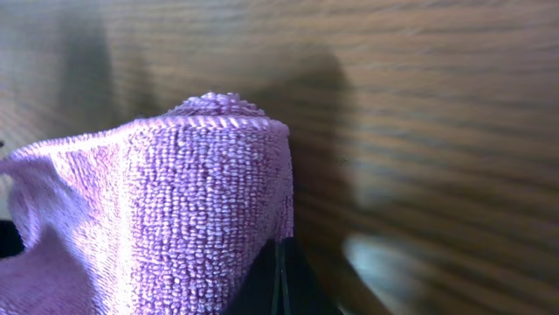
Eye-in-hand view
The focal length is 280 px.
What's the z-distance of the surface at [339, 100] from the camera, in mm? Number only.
100
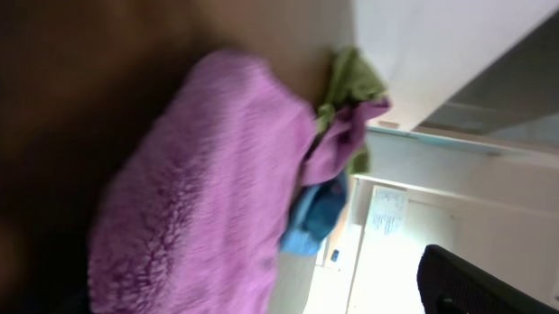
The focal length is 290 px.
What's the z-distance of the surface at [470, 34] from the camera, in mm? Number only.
656
